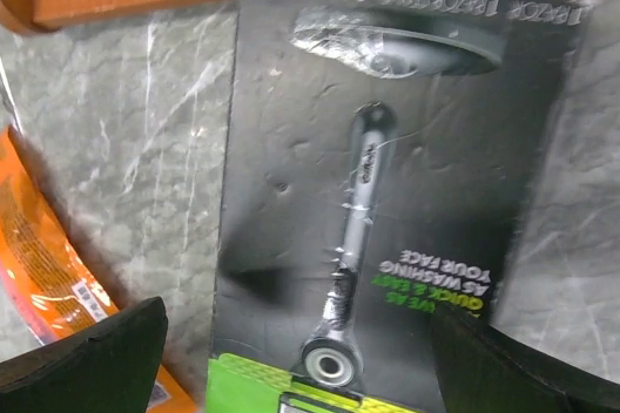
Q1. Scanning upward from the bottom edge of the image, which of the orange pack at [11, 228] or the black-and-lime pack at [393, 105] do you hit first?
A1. The orange pack

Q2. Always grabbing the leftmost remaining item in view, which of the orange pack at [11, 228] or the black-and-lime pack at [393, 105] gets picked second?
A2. The black-and-lime pack

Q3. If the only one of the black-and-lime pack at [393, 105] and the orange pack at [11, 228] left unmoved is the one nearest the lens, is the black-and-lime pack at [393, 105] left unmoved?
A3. Yes

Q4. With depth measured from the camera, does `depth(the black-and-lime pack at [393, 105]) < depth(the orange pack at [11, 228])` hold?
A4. Yes

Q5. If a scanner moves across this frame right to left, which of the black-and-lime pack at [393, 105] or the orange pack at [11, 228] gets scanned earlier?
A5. The black-and-lime pack

